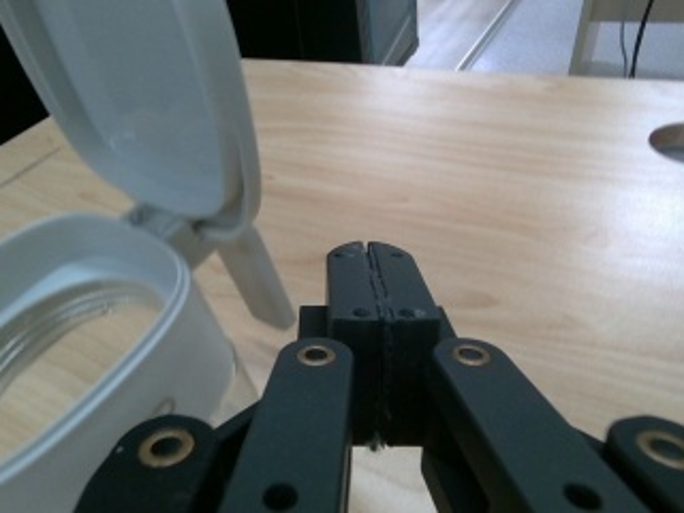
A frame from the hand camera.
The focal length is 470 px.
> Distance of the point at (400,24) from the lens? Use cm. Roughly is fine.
172cm
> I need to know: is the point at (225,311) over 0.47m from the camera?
Nope
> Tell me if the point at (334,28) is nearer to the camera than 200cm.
Yep
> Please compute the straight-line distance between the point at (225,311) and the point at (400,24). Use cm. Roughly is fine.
175cm
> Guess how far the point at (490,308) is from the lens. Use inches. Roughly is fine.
9in
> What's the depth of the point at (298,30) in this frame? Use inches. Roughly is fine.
50in
